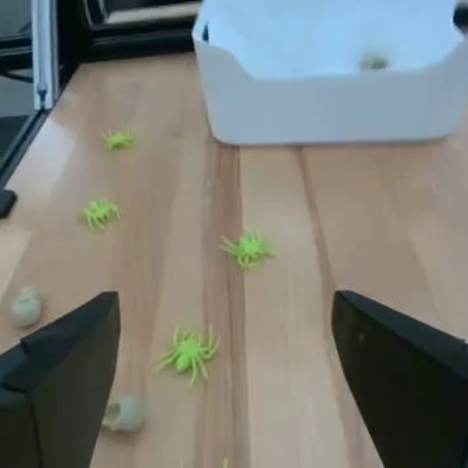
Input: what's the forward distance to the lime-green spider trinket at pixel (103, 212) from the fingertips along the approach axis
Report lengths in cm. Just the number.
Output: 17.8
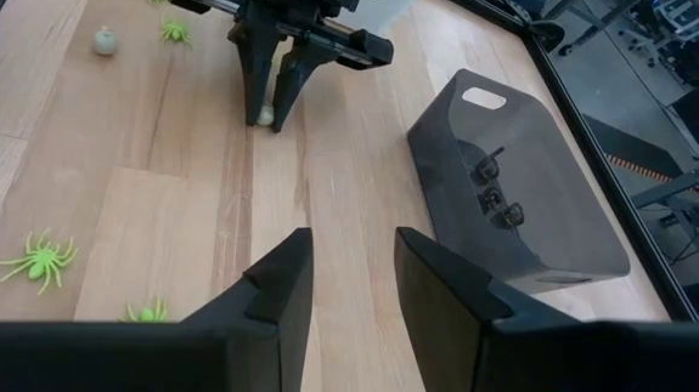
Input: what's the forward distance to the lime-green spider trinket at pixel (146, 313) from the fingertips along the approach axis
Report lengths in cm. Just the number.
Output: 7.9
